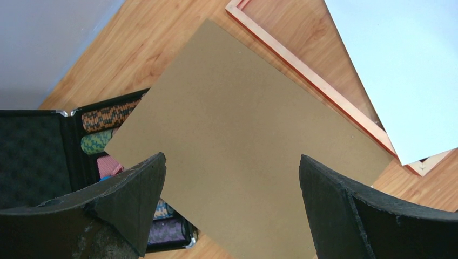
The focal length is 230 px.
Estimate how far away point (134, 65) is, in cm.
47.8
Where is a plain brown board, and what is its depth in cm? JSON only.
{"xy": [233, 121], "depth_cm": 41.1}
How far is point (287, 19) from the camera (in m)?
0.42
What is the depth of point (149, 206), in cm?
12.2
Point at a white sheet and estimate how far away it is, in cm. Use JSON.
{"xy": [398, 33], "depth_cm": 38.9}
